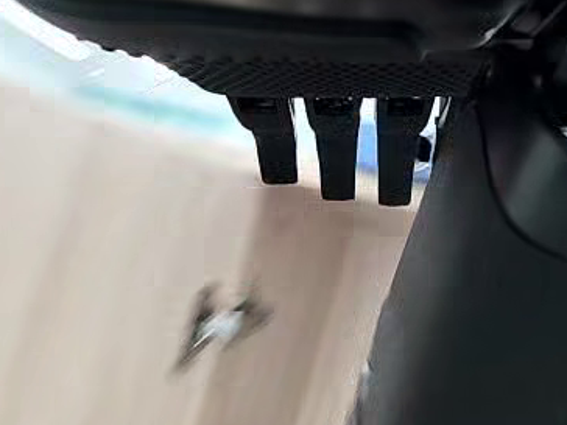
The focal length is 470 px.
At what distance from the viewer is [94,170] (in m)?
0.270

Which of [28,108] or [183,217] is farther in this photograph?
[183,217]

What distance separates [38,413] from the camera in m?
0.271

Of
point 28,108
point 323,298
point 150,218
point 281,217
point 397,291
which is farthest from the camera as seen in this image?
point 323,298

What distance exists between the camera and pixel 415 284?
0.082m

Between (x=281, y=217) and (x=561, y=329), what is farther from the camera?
(x=281, y=217)

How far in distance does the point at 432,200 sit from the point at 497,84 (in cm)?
2.5

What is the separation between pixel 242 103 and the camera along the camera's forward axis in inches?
4.97

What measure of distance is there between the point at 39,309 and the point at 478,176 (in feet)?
0.824

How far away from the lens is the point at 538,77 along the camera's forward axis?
54 millimetres

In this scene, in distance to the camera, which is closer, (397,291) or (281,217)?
(397,291)

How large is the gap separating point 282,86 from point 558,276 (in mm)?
56

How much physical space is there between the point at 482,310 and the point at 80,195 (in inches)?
9.42

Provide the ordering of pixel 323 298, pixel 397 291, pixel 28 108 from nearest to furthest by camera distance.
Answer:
1. pixel 397 291
2. pixel 28 108
3. pixel 323 298

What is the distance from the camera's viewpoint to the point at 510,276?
0.063m

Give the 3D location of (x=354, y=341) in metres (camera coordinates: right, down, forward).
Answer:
(0.086, 0.155, 0.575)

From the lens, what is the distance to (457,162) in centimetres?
6.8

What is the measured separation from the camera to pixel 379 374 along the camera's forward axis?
0.099 meters

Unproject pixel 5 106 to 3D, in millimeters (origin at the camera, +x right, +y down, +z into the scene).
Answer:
(-121, -48, 236)

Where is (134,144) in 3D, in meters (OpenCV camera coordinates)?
(-0.081, -0.039, 0.284)

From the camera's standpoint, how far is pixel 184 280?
0.327 metres

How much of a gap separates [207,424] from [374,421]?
0.307 metres

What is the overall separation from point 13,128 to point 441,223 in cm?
22.4
